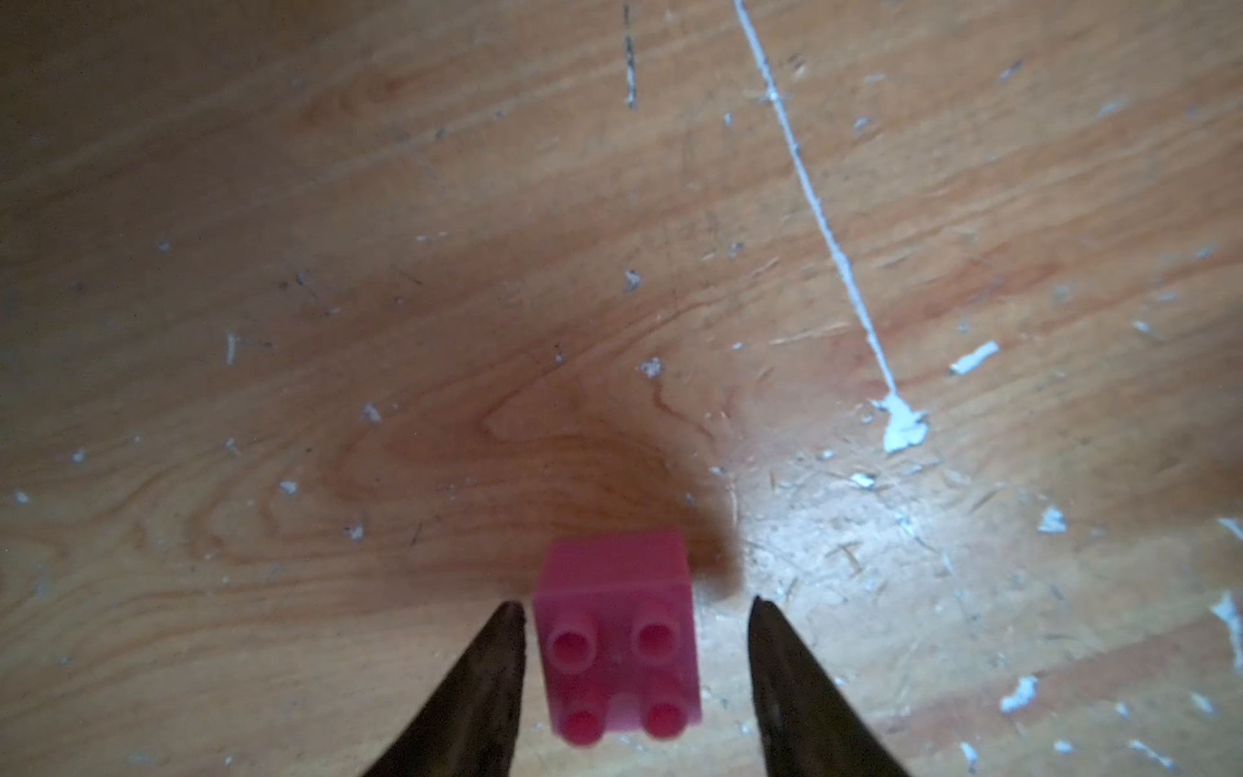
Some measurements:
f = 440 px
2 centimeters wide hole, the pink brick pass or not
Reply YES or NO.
NO
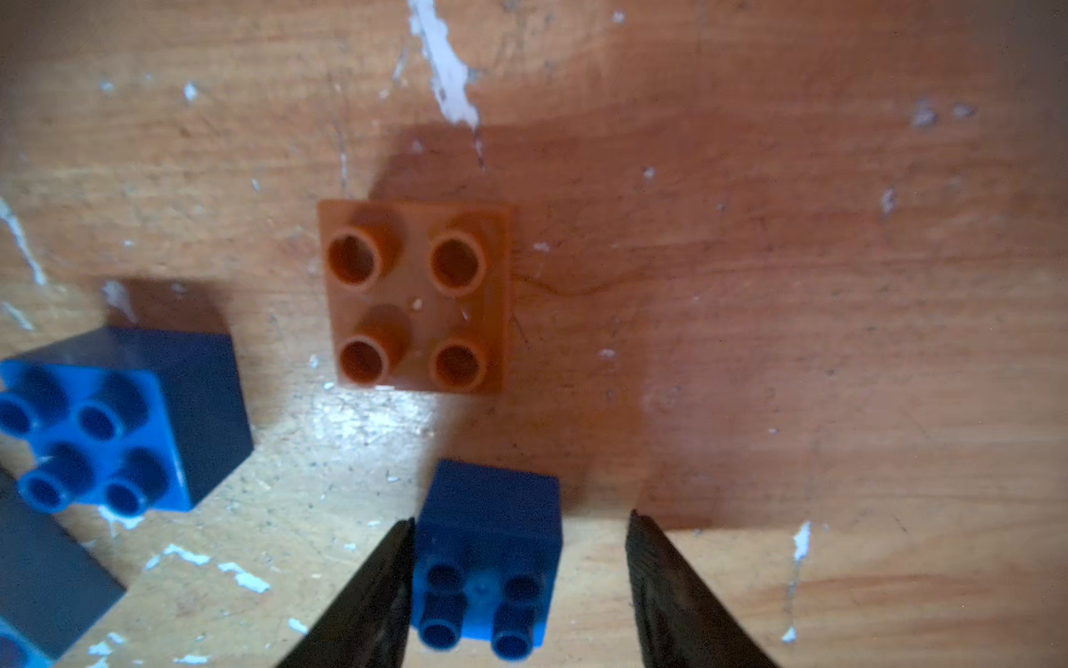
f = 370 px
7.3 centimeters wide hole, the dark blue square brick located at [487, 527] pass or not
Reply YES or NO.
YES
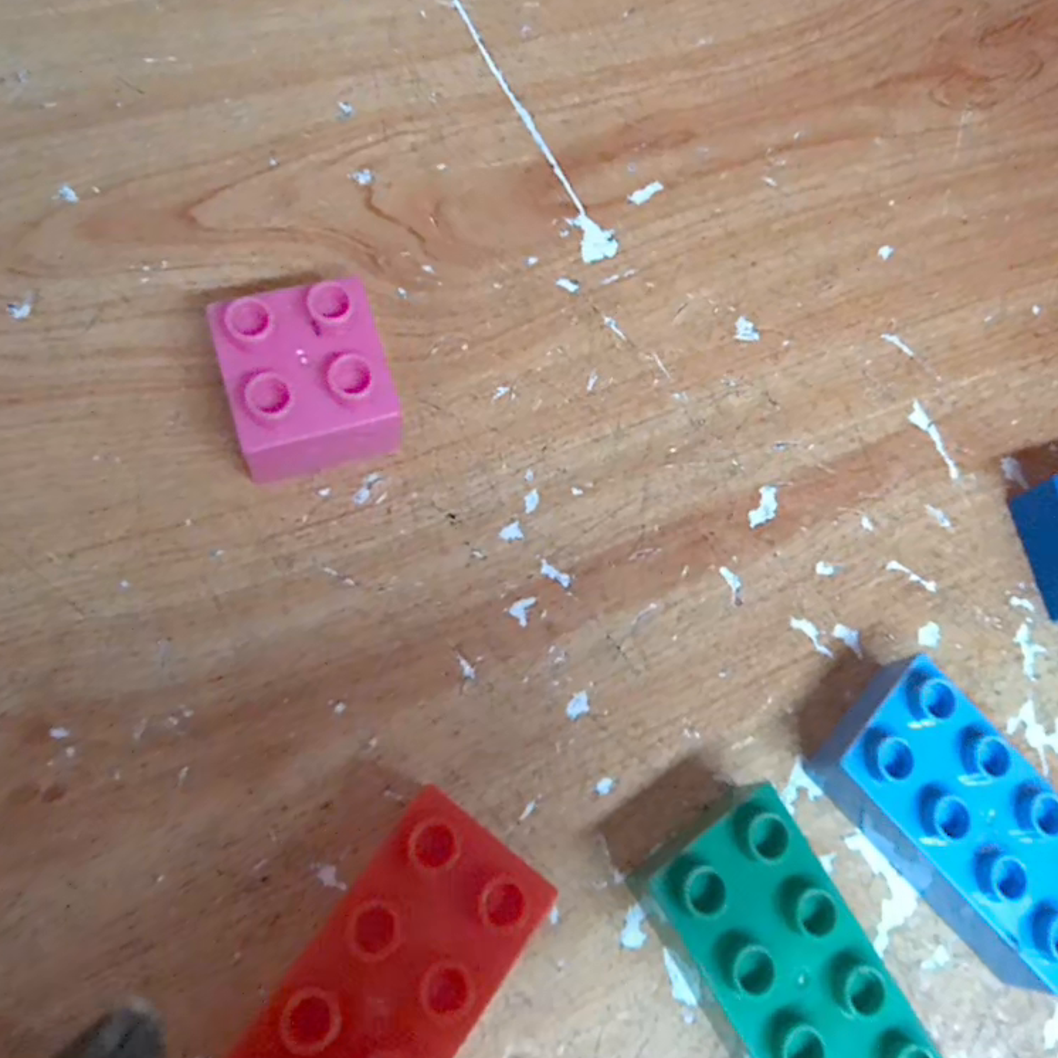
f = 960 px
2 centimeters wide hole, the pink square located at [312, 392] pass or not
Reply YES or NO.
NO
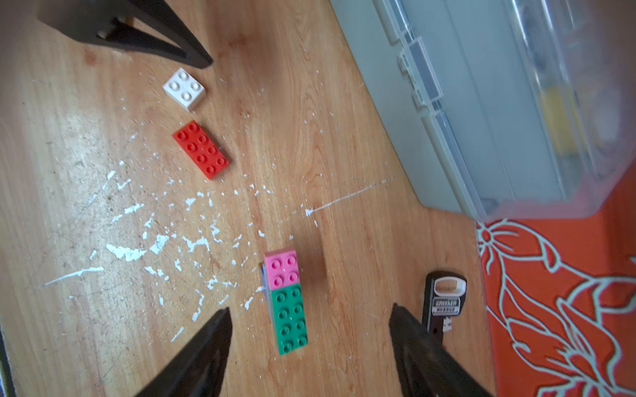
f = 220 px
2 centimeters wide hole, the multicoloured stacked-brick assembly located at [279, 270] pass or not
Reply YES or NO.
NO
